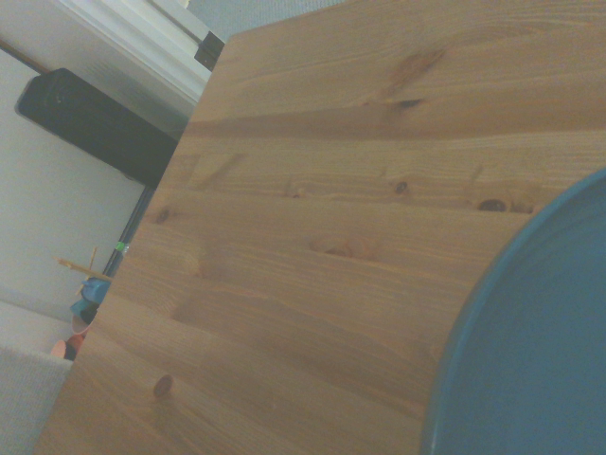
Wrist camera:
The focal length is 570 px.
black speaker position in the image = [91, 123]
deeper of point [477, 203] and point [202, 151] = point [202, 151]
